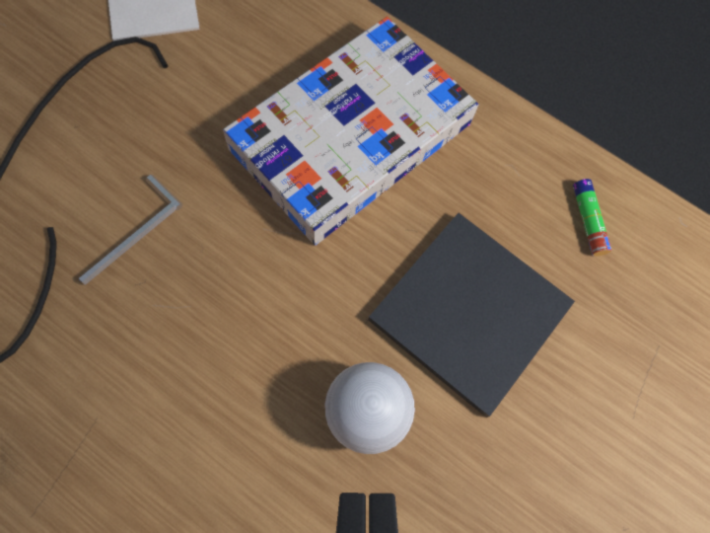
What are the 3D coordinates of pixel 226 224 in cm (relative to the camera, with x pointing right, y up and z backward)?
(-7.2, 2.3, -34.2)

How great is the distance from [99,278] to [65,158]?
7.7cm

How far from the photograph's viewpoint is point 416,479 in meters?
0.304

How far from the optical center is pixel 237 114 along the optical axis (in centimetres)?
36.5

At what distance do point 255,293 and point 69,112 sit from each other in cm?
15.9

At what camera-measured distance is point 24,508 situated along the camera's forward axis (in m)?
0.291

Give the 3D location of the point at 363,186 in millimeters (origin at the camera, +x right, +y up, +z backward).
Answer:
(4, 43, -328)

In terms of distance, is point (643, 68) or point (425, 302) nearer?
point (425, 302)

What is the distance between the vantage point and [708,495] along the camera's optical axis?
1.012 feet

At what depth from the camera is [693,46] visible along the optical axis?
1273mm

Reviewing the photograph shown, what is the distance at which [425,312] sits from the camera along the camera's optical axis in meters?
0.324

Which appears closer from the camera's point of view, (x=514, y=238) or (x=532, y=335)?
(x=532, y=335)

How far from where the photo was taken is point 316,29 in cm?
38.8

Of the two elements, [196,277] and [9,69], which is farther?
[9,69]

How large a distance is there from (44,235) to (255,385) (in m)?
0.144

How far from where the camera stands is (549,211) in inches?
13.97

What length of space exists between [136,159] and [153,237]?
5.0 centimetres
